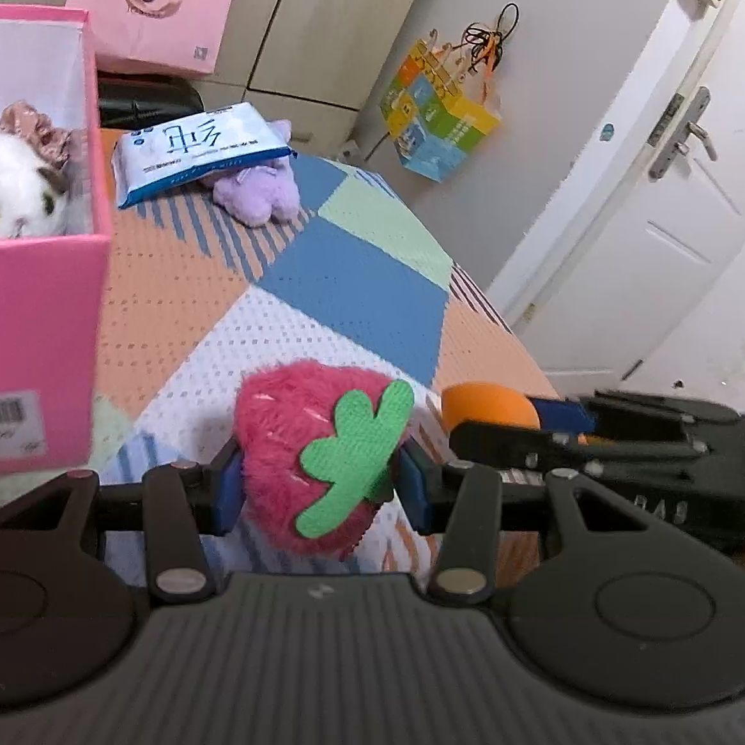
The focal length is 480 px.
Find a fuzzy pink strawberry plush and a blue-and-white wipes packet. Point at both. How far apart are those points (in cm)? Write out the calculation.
Fuzzy pink strawberry plush: at (313, 441), depth ≈ 12.6 cm
Blue-and-white wipes packet: at (197, 148), depth ≈ 30.9 cm
Difference across the image ≈ 17.8 cm
Depth difference = 30.9 - 12.6 = 18.3 cm
Total distance = √(difference across the image² + depth difference²) = √(17.8² + 18.3²) = 25.5 cm
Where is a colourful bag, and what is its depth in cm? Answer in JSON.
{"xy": [437, 116], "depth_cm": 82.8}
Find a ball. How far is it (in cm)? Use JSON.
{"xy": [488, 404], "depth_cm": 19.9}
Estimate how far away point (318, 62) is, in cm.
105.2
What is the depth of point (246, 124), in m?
0.33
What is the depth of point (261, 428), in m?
0.13
